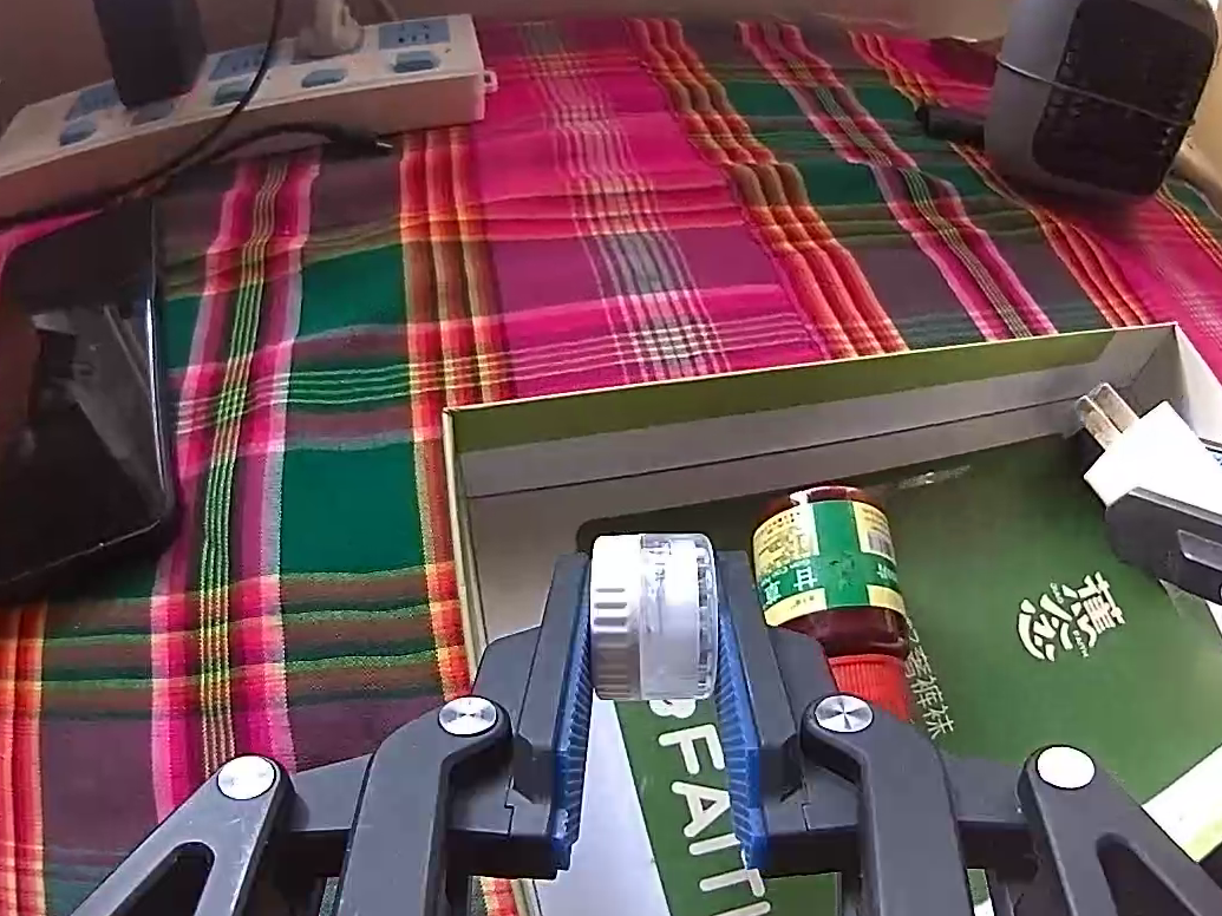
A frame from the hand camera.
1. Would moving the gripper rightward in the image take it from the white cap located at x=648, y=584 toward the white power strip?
No.
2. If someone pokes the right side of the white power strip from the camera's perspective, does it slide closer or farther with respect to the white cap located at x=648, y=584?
Farther.
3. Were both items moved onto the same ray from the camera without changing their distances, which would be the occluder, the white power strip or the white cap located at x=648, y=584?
The white cap.
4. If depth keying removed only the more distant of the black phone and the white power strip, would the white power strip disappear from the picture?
Yes.
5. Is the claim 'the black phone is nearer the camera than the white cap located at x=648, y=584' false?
Yes.
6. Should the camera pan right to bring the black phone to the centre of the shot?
No.
